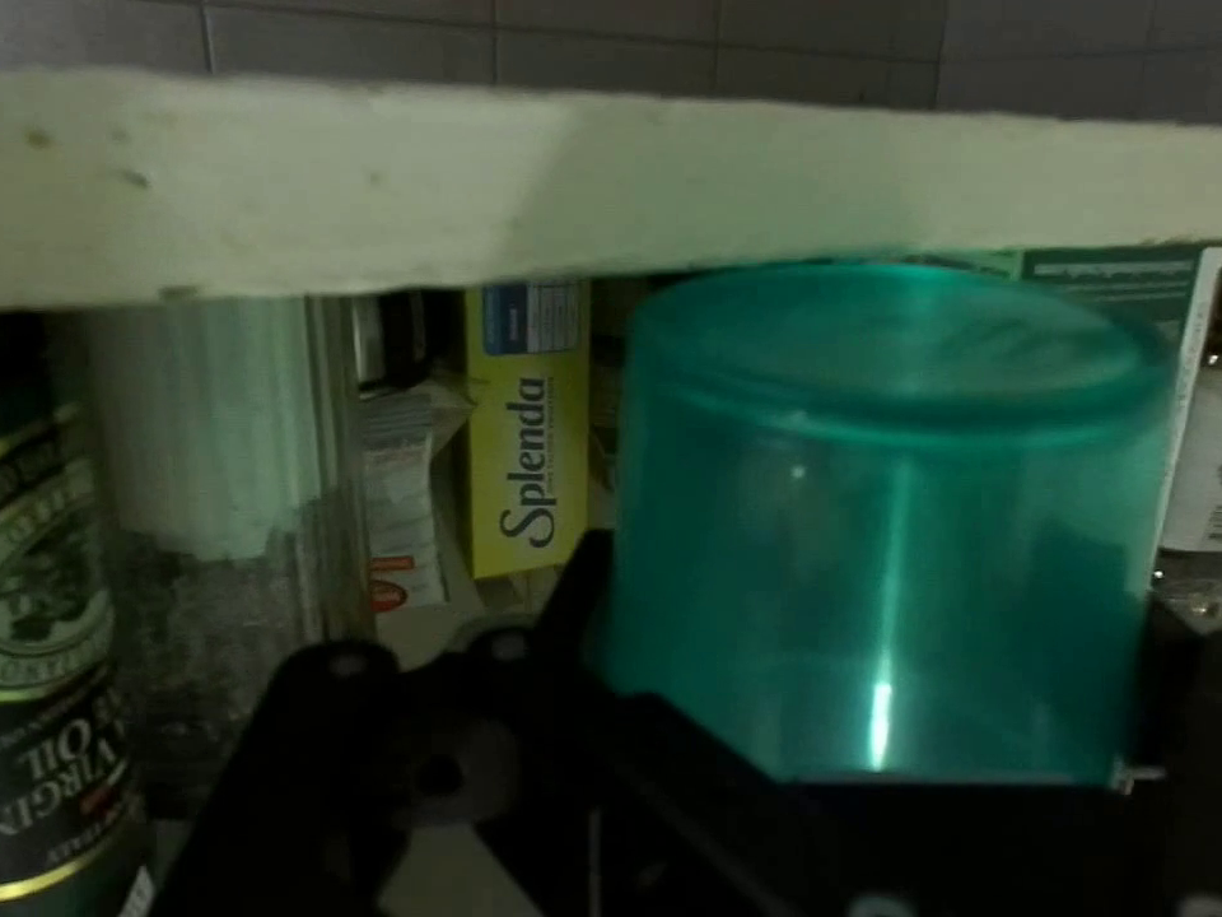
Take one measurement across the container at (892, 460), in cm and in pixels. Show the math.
Actual span ≈ 7.1 cm
Opposite edges: (621, 492), (1147, 560)
Apparent span = √((1147 − 621)² + (560 − 492)²) = 530 px
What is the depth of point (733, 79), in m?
0.43
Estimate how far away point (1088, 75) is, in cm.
41.3
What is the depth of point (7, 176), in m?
0.09
